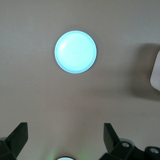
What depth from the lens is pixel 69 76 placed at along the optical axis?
2.001 ft

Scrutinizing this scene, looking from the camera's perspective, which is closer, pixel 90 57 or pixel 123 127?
pixel 90 57

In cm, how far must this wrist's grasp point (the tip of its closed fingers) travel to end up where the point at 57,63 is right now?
46.5

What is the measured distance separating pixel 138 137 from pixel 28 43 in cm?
71.8

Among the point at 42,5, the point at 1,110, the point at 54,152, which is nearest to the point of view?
the point at 42,5

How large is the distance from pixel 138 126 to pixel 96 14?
573mm

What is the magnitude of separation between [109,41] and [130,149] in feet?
1.776

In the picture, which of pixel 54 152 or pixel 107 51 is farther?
pixel 54 152

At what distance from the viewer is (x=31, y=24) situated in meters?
0.563

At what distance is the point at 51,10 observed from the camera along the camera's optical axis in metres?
0.554

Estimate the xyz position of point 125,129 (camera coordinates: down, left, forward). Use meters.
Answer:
(0.252, -0.234, 0.667)

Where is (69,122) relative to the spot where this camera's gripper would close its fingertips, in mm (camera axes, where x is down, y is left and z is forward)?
(153, 36, 492)

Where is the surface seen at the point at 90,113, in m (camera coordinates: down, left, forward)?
(0.166, -0.052, 0.647)

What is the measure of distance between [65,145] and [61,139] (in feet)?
0.137

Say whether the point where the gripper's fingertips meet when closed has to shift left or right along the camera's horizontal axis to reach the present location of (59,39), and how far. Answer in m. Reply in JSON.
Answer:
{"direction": "left", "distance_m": 0.072}

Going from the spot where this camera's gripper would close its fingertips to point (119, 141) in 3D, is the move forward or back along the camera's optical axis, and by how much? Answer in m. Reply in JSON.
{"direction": "back", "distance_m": 0.048}

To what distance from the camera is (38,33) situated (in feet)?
1.871

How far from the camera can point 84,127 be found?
0.661 meters

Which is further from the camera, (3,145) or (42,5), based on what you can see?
(42,5)

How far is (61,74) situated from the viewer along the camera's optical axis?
0.608 meters

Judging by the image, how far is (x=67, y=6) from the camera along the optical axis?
0.553 m

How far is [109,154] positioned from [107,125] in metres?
0.054

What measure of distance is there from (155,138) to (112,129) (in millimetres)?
701

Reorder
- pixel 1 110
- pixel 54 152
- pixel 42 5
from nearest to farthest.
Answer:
pixel 42 5 → pixel 1 110 → pixel 54 152

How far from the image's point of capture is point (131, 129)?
0.668m

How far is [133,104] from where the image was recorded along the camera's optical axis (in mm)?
642

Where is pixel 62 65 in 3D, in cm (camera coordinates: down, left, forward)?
(-6.6, 8.1, 59.1)
